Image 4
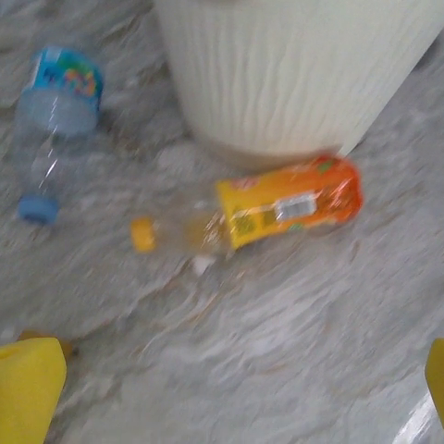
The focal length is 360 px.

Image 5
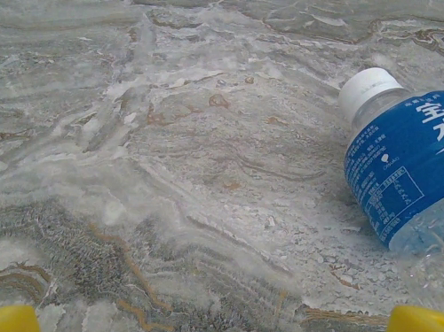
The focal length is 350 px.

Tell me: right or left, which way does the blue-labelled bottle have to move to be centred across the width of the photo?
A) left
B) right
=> A
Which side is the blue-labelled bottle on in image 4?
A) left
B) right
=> A
